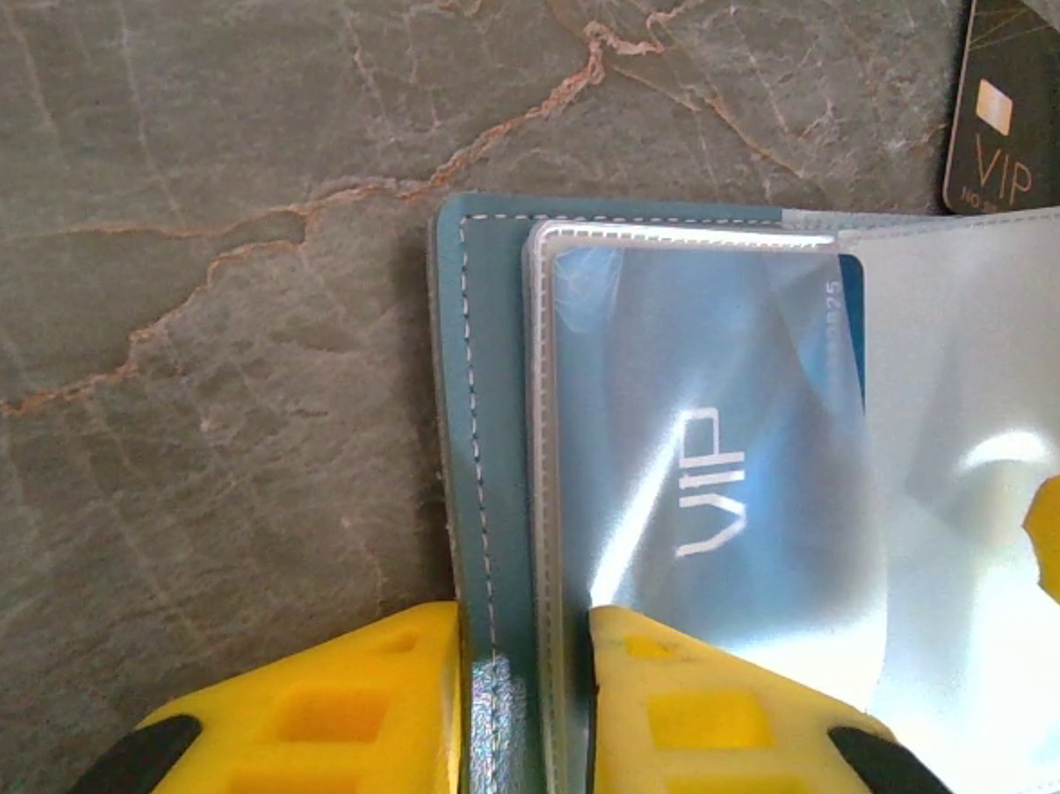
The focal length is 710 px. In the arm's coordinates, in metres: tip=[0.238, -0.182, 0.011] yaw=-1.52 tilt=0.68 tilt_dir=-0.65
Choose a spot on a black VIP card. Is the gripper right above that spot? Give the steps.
Black VIP card: pixel (1028, 107)
Going straight down, the gripper lands at: (525, 652)
Offset right in the picture ≈ 0.123 m
Offset up in the picture ≈ 0.097 m
Picture right, in the arm's axes = (cos(yaw), sin(yaw)) = (cos(-1.52), sin(-1.52)) = (0.051, -0.999)
Picture up, in the arm's axes = (-sin(yaw), cos(yaw)) = (0.999, 0.051)
Move = offset right × picture right + offset up × picture up = 0.123 × (0.051, -0.999) + 0.097 × (0.999, 0.051) = (0.103, -0.118) m
Target = tip + move = (0.238, -0.182) + (0.103, -0.118) = (0.341, -0.300) m
Length of the move = √(0.103² + (-0.118)²) = 0.157 m
Lined up (within 0.02 m)? 0.157 ≥ 0.02, so no
